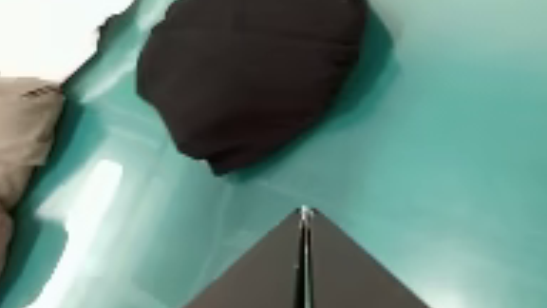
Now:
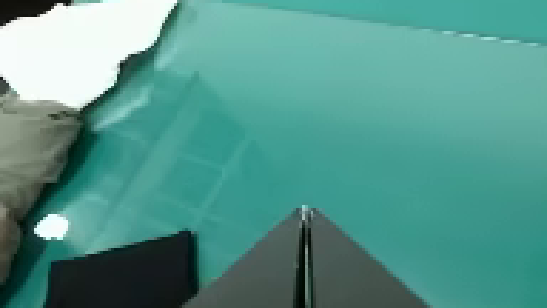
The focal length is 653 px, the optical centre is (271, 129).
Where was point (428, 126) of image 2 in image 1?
[430, 75]
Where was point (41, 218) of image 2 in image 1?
[34, 203]
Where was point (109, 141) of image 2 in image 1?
[99, 112]
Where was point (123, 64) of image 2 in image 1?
[103, 28]
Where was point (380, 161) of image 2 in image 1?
[377, 120]
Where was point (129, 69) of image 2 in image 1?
[110, 33]
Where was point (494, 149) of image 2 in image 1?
[506, 98]
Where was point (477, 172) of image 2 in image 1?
[487, 127]
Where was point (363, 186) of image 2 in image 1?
[359, 151]
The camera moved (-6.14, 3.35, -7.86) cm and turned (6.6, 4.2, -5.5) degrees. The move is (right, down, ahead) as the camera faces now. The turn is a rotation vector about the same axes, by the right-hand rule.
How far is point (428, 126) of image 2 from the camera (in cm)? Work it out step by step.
In image 1: (430, 75)
Lens distortion: small
With the camera's turn undone = (430, 75) rotated by (-6.6, -4.2, 5.5) degrees = (381, 163)
Shift in x = 381 - 428 = -47 px
Pixels from centre = 381 - 271 = 110 px
Depth = (focal length * move right - pixels from centre * move ahead) / shift = (653 * (-6.14) - 110 * (-7.86)) / (-47) = (-4009.42 - (-864.6)) / (-47) = -3144.82 / (-47) = 66.9 cm
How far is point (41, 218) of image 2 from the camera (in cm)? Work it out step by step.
In image 1: (34, 203)
Lens distortion: small
With the camera's turn undone = (34, 203) rotated by (-6.6, -4.2, 5.5) degrees = (-37, 257)
Shift in x = -37 - 41 = -78 px
Pixels from centre = -37 - 271 = -308 px
Depth = (focal length * move right - pixels from centre * move ahead) / shift = (653 * (-6.14) - (-308) * (-7.86)) / (-78) = (-4009.42 - 2420.88) / (-78) = -6430.3 / (-78) = 82.4 cm
